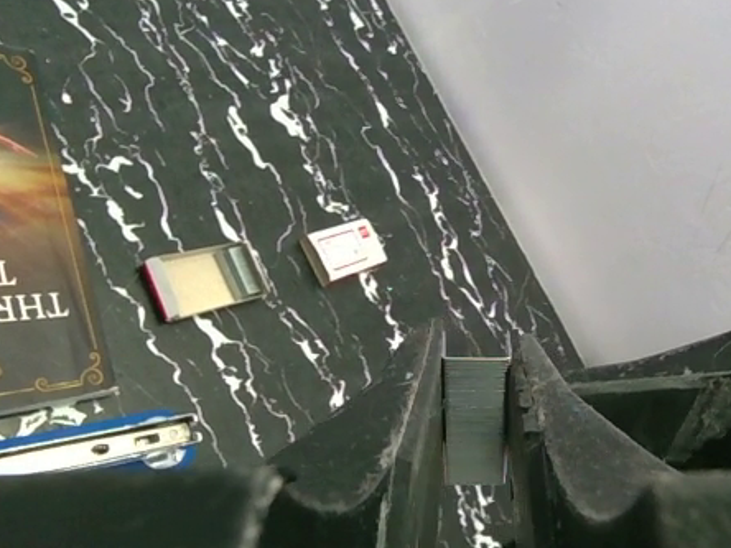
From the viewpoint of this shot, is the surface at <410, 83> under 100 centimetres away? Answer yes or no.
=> Yes
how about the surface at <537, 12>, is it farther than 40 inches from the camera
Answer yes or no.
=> No
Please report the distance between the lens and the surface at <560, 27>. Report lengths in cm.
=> 71 centimetres
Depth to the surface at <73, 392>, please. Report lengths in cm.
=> 38 centimetres
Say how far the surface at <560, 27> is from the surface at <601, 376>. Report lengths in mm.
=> 637 millimetres
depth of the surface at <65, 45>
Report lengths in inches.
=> 19 inches
